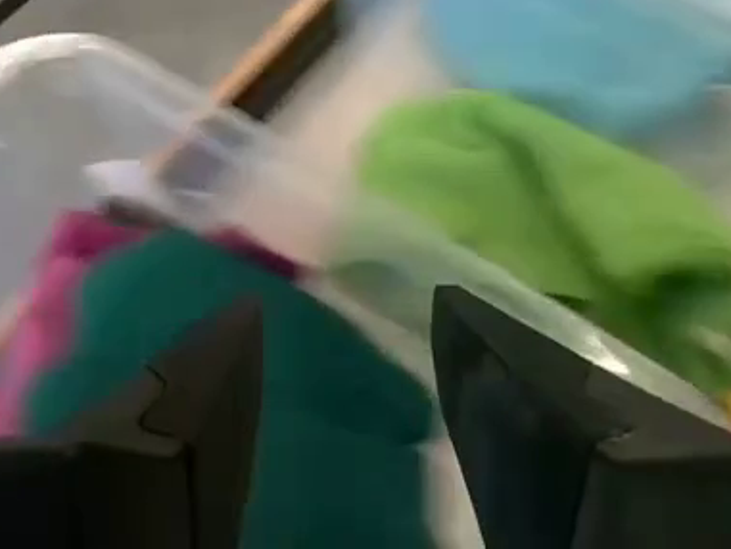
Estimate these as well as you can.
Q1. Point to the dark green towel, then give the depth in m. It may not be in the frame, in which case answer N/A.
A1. (294, 386), 0.16 m

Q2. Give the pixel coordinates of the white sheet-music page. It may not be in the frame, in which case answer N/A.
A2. N/A

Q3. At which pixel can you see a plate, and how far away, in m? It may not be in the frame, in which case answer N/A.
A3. N/A

